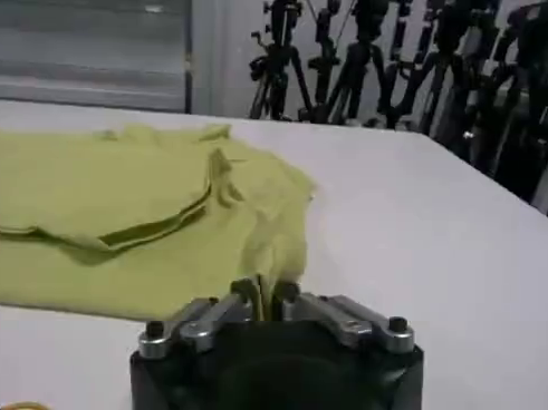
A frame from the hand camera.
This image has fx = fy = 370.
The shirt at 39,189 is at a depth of 316 millimeters.
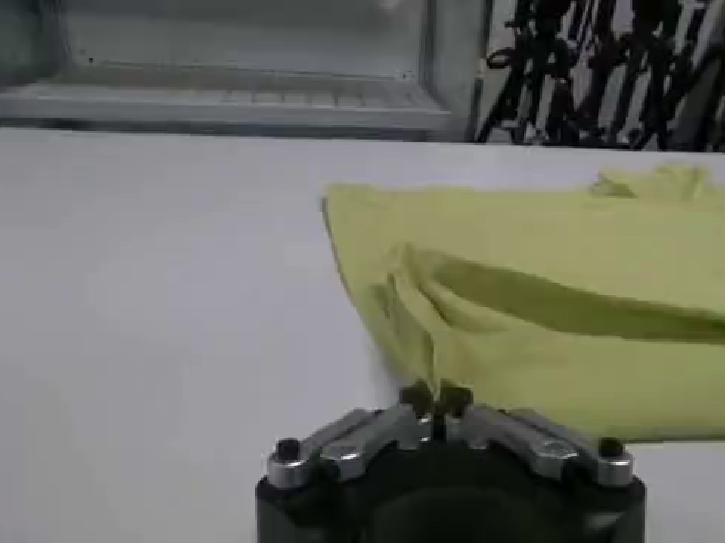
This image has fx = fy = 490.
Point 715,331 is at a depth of 277 millimeters.
